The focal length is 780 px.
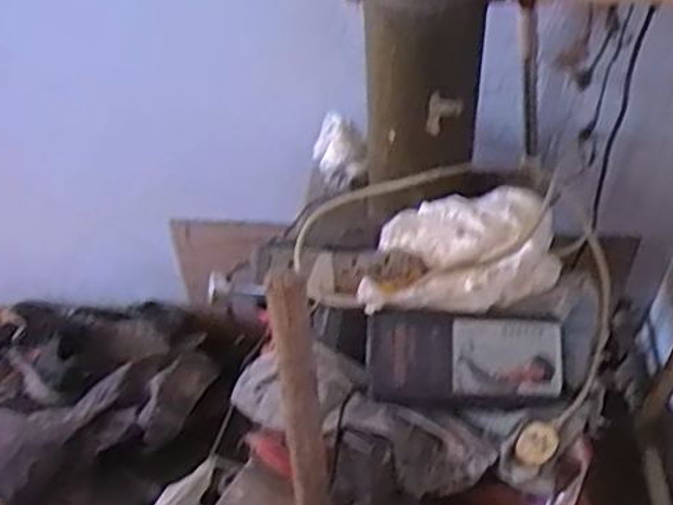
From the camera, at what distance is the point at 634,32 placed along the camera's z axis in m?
1.010

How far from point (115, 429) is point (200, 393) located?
0.521 feet

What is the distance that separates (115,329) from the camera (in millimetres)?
1579

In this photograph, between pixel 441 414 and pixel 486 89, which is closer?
pixel 441 414

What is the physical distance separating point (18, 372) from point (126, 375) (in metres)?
0.221

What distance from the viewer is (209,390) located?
1452mm

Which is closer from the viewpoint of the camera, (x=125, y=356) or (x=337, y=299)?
(x=337, y=299)

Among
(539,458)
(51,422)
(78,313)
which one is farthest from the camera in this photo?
(78,313)

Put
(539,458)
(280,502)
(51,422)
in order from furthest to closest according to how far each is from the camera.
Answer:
(51,422), (280,502), (539,458)

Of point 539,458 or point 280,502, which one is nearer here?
point 539,458

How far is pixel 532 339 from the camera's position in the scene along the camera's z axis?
844 mm

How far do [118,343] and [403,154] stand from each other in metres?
0.840

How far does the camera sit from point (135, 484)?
1.437m

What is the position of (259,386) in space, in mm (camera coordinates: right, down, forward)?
(-92, 162, 950)

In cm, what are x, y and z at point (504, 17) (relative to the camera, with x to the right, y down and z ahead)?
(23.4, -32.7, 107.5)

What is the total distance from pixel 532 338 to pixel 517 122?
0.398m

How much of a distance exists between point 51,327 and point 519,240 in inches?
38.82

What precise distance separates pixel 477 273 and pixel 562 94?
36.8 centimetres

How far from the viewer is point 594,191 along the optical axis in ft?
3.902

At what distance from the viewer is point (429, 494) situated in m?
0.872

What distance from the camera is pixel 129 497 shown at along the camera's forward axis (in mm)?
1445

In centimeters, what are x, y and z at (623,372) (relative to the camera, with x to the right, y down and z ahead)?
(53.0, 22.3, 141.9)

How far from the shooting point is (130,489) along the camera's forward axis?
1.438 m
